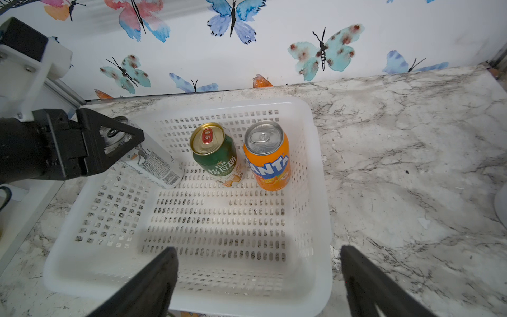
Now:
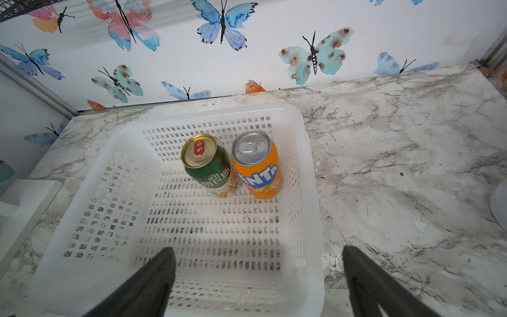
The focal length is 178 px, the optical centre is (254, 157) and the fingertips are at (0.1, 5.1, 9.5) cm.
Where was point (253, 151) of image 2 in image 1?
[266, 141]
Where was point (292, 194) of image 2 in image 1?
[299, 188]
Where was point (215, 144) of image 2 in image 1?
[223, 133]
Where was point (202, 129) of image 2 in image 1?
[210, 121]
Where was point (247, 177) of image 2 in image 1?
[258, 166]
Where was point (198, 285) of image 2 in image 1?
[206, 273]
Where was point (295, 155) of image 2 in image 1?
[303, 149]
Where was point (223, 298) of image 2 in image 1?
[231, 284]
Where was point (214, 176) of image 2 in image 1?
[220, 163]
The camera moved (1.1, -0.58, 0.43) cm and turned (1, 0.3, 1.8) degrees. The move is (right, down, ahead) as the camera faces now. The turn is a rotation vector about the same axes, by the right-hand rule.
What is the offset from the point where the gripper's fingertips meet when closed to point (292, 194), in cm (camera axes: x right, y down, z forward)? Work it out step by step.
In image 1: (299, 188)
Lens distortion: small
With the camera's turn undone = (299, 188) rotated by (-1, -0.3, -1.8) degrees = (299, 190)
Shift in x = 299 − 292 = 7 px, too small to triangulate
Depth ≈ 25.4 cm
Right of the camera ≈ 5.4 cm
Down from the camera ≈ 4.9 cm
Offset = (right, down, depth) − fingertips = (5.4, 4.9, 25.4) − (0.1, 5.1, 9.5) = (5.3, -0.2, 15.9) cm
Between the fingers? no
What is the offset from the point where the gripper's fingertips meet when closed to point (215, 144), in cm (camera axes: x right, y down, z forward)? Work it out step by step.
In image 1: (223, 133)
Lens distortion: small
With the camera's turn undone = (223, 133) rotated by (-1, -0.3, -1.8) degrees = (221, 137)
Shift in y = 137 − 144 = -7 px, too small to triangulate
Depth ≈ 24.3 cm
Right of the camera = (x − centre x) × depth / focal length = (215 − 254) × 24.3 / 178 = -5.3 cm
Down from the camera = (y − centre y) × depth / focal length = (144 − 157) × 24.3 / 178 = -1.8 cm
Offset = (right, down, depth) − fingertips = (-5.3, -1.8, 24.3) − (0.1, 5.1, 9.5) = (-5.4, -6.9, 14.8) cm
Between the fingers? no
